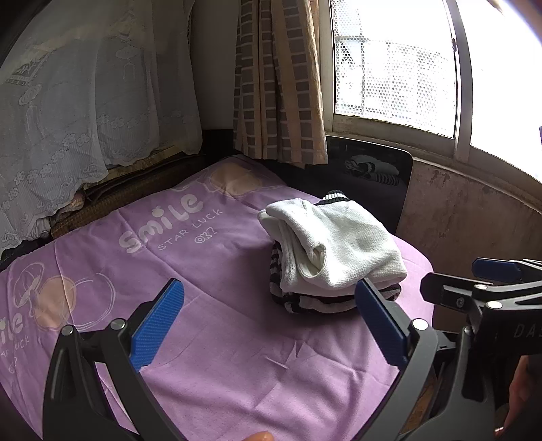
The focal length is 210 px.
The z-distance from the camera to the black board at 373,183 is 0.595 meters.
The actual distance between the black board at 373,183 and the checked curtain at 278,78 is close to 0.433 meters.
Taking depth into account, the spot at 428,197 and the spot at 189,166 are 0.897 meters apart.
